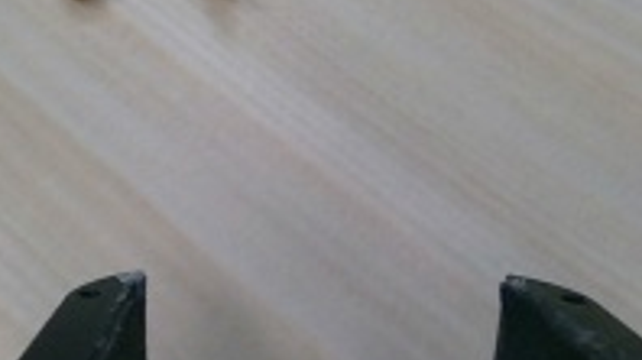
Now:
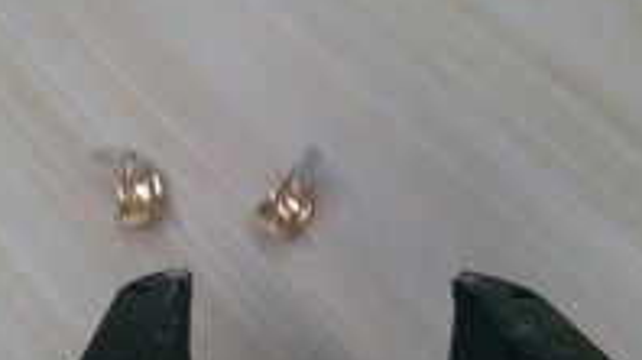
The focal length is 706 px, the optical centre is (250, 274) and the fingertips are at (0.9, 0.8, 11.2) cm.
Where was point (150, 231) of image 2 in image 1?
[92, 5]
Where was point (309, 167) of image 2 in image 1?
out of view
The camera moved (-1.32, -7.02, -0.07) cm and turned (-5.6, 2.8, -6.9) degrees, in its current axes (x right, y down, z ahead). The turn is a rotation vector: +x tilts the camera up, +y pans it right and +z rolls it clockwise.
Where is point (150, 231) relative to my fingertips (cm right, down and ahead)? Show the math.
Match in image 1: (92, 5)
Lens distortion: small
Without the rotation = (92, 5) rotated by (5.6, -2.8, 6.9) degrees = (87, -101)
Parallax in y = -101 - 231 = -332 px
Pixels from centre = -101 - 274 = -375 px
Depth = (focal length · move down - pixels from centre · move ahead) / parallax = (706 · (-7.02) - (-375) · (-0.07)) / (-332) = (-4956.12 - 26.25) / (-332) = -4982.37 / (-332) = 15.0 cm
Right of the camera = (x - centre x) · depth / focal length = (150 - 250) · 15.0 / 706 = -2.1 cm
Down from the camera = (y - centre y) · depth / focal length = (231 - 274) · 15.0 / 706 = -0.9 cm
From the fingertips = (right, down, depth) - fingertips = (-2.1, -0.9, 15.0) - (0.9, 0.8, 11.2) = (-3.0, -1.7, 3.8) cm
Between the fingers? no
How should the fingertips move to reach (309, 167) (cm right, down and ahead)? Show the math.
Match in image 1: out of view, so can't triangulate
Depth ≈ 15.3 cm
Right of the camera = (x - centre x) · depth / focal length = (309 - 250) · 15.3 / 706 = 1.3 cm
Down from the camera = (y - centre y) · depth / focal length = (167 - 274) · 15.3 / 706 = -2.3 cm
From the fingertips = (right, down, depth) - fingertips = (1.3, -2.3, 15.3) - (0.9, 0.8, 11.2) = (0.4, -3.1, 4.1) cm
Between the fingers? no
